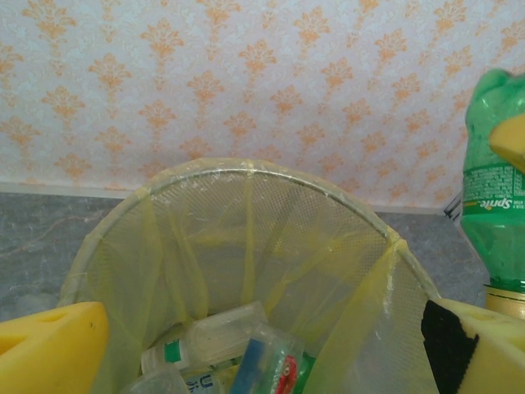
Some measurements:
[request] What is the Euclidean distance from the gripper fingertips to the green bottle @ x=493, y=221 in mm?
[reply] 181 millimeters, roughly.
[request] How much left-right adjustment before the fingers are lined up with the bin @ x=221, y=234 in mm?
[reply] About 43 millimeters left, I think.
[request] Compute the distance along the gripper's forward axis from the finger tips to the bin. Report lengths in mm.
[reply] About 219 millimeters.
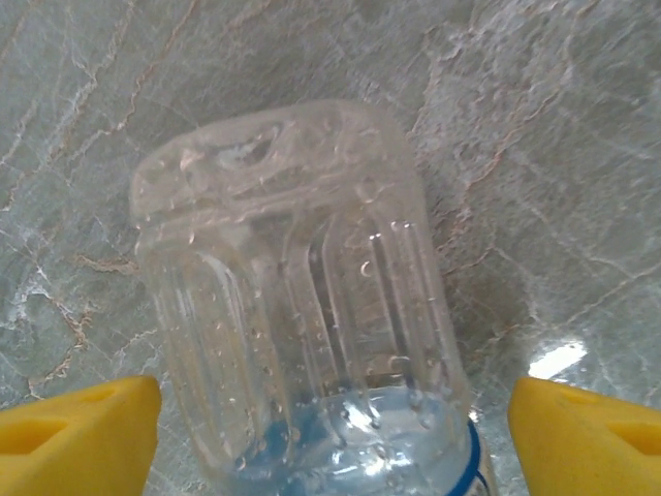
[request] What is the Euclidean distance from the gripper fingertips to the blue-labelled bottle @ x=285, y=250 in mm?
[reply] 44 millimeters, roughly.
